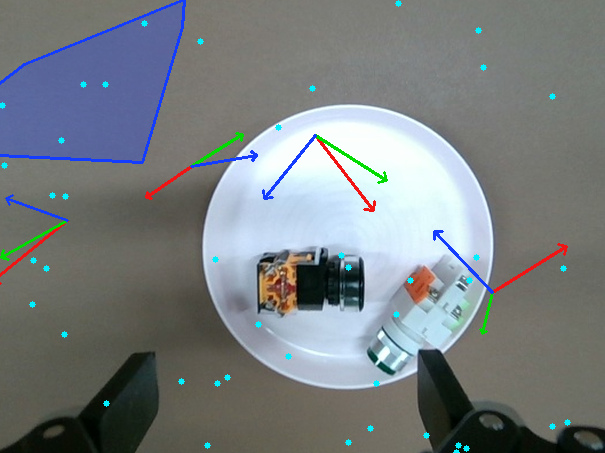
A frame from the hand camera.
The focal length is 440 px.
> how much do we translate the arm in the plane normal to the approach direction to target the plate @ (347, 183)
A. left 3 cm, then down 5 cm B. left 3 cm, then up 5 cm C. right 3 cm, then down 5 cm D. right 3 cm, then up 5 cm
D.
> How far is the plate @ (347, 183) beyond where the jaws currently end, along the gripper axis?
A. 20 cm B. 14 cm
B.
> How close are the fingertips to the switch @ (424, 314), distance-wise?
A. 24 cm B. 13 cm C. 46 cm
B.
